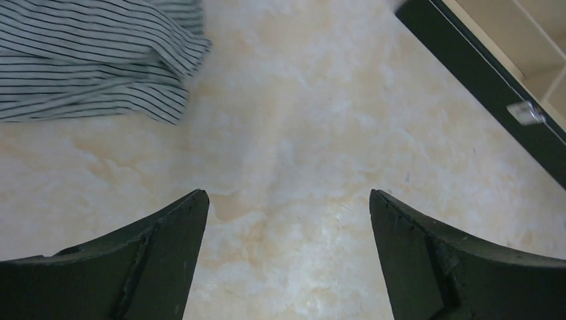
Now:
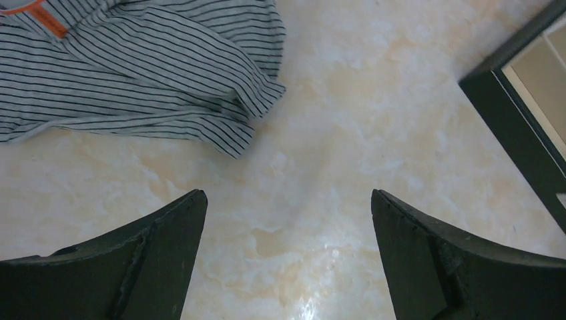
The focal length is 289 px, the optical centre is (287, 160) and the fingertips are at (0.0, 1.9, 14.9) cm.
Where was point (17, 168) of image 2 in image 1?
out of view
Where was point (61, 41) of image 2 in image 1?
out of view
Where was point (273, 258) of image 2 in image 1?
[235, 221]
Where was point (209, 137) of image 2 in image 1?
[142, 106]
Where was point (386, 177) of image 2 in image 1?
[337, 120]
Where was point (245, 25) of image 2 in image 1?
out of view
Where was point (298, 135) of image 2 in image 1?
[237, 90]
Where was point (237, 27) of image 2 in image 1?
out of view
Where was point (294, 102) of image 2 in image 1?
[226, 57]
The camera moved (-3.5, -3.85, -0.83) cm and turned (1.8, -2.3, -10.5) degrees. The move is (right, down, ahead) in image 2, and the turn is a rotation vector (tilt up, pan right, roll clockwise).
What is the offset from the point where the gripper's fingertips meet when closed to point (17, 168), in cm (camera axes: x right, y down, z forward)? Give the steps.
Same point in image 1: out of view, so can't triangulate
Depth ≈ 24.5 cm
Right of the camera ≈ -23.2 cm
Down from the camera ≈ 0.7 cm
Offset = (right, down, depth) - fingertips = (-23.2, 0.7, 24.5) - (0.0, 1.9, 14.9) = (-23.2, -1.2, 9.6) cm
Is that point where the fingertips would close? no
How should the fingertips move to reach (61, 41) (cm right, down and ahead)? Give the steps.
Same point in image 1: out of view, so can't triangulate
Depth ≈ 24.3 cm
Right of the camera ≈ -19.3 cm
Down from the camera ≈ -10.2 cm
Offset = (right, down, depth) - fingertips = (-19.3, -10.2, 24.3) - (0.0, 1.9, 14.9) = (-19.3, -12.1, 9.4) cm
Is that point where the fingertips would close? no
